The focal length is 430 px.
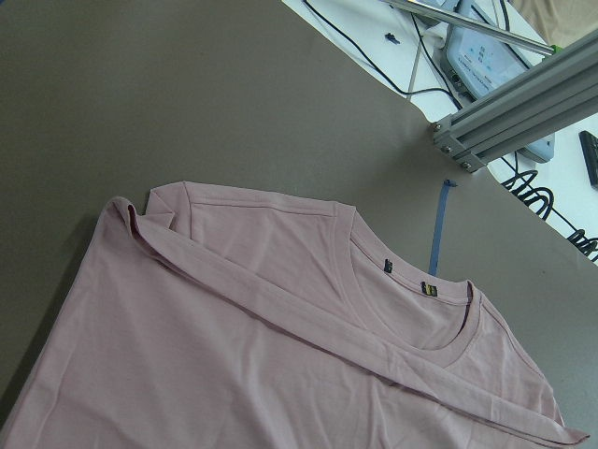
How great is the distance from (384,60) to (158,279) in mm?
534

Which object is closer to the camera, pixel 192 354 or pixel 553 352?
pixel 192 354

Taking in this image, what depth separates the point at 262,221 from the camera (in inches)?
12.84

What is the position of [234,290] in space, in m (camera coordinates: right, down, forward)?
(-0.044, 0.043, 0.296)

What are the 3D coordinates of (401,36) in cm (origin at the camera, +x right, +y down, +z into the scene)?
(16.7, -31.3, 71.2)

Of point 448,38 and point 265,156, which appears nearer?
point 265,156

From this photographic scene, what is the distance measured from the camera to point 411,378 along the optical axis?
361 mm

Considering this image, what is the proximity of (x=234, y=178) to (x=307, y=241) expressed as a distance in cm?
7.6

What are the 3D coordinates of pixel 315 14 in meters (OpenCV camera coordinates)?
(0.022, -0.296, 0.606)

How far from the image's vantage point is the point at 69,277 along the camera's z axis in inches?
9.62

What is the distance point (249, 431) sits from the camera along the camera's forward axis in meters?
0.273

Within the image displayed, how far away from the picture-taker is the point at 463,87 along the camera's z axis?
74.3 cm

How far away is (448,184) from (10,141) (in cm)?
39.8

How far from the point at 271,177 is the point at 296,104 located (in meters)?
0.082

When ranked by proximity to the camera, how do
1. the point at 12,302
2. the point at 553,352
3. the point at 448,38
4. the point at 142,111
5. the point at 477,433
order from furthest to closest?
the point at 448,38
the point at 553,352
the point at 477,433
the point at 142,111
the point at 12,302

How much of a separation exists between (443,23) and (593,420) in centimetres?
67.2

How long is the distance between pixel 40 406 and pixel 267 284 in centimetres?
15.1

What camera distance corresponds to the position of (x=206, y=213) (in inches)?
11.88

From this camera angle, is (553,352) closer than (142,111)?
No

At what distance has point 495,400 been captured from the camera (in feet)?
1.339

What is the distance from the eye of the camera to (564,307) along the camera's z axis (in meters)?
0.539

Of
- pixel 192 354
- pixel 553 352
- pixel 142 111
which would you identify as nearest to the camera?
pixel 192 354

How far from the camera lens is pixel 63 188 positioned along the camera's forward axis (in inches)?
10.09
